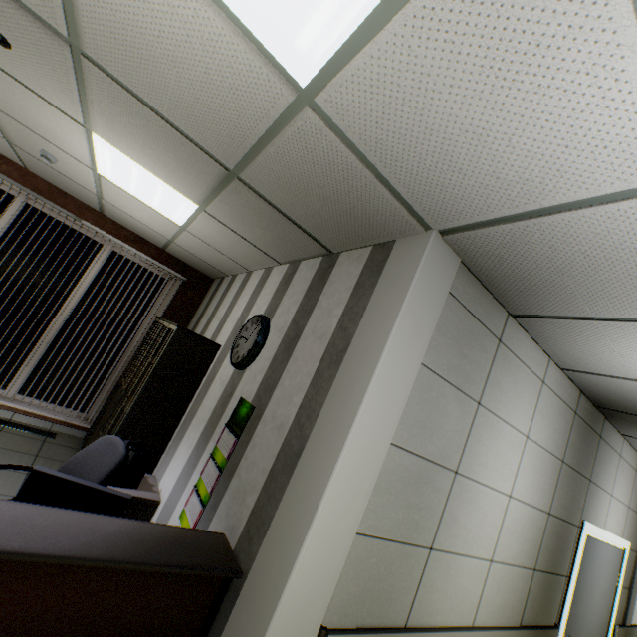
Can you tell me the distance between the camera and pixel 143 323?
5621mm

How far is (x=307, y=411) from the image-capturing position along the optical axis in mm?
1973

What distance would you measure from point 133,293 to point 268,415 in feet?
14.7

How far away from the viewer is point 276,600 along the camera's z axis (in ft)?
4.70

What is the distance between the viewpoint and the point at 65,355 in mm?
5094

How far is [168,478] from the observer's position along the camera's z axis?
3109mm

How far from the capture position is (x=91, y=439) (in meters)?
4.28

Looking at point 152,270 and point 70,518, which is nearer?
point 70,518

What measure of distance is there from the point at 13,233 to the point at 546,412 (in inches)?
279

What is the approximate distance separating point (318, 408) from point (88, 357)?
5072mm

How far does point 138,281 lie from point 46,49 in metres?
4.15

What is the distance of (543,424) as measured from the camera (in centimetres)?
277

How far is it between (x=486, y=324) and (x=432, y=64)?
65.6 inches

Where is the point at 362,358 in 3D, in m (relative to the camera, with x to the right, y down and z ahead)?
(0.25, 0.22, 1.77)

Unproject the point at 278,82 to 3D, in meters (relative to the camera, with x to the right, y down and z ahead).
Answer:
(-0.17, -1.02, 1.37)

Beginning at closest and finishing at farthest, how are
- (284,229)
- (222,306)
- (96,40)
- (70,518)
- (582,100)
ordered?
(582,100)
(70,518)
(96,40)
(284,229)
(222,306)

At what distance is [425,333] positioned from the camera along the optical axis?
1837 mm

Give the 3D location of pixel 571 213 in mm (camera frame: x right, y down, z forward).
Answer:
(1061, -440, 1334)

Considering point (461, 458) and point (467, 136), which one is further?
point (461, 458)

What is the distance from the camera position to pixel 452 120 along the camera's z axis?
1.19 meters

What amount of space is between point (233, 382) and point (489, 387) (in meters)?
2.17

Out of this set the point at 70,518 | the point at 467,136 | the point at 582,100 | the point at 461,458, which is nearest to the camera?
the point at 582,100

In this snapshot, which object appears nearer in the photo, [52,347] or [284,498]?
[284,498]
